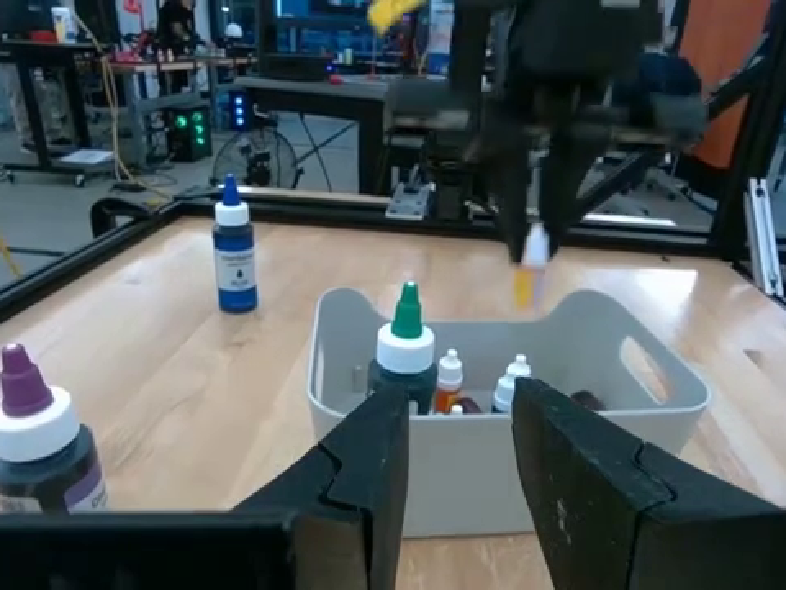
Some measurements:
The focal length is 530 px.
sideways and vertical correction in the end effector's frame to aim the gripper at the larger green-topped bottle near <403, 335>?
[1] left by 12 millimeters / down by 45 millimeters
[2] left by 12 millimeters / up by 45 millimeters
1
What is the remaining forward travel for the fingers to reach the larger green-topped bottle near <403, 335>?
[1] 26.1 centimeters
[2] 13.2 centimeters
2
